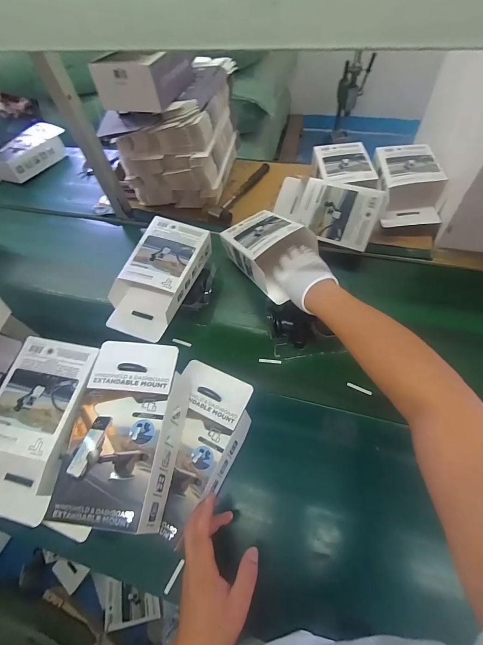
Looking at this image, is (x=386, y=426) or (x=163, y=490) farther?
(x=386, y=426)

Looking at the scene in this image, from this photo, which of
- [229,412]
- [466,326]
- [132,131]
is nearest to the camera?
[229,412]

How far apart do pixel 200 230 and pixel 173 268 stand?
0.114m

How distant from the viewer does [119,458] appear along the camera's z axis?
418 mm

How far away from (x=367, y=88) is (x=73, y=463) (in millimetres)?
2693

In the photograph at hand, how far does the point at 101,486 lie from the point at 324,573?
40.0cm

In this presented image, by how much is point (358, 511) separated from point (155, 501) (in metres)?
0.348

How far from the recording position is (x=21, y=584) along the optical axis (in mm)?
993

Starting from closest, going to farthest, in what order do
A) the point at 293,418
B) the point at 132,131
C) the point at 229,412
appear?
1. the point at 229,412
2. the point at 293,418
3. the point at 132,131

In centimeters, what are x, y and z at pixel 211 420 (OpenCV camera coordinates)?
(-5.0, 16.3, 50.8)

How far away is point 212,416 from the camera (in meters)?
0.510

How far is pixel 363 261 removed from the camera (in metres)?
0.746

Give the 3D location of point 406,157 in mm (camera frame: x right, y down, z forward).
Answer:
(437, -437, 807)

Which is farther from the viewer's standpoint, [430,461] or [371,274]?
[371,274]

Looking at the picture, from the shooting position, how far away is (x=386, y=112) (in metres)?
2.096

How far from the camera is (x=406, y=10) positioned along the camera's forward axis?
59.2cm

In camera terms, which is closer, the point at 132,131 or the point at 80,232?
the point at 132,131

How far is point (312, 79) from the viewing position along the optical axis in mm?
2182

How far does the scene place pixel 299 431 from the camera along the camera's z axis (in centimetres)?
58.9

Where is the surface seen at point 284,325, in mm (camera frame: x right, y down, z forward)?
(86, 6, 615)

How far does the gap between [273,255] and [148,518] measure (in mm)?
502

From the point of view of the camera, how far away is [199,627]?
345 mm

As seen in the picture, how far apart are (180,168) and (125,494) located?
719 millimetres
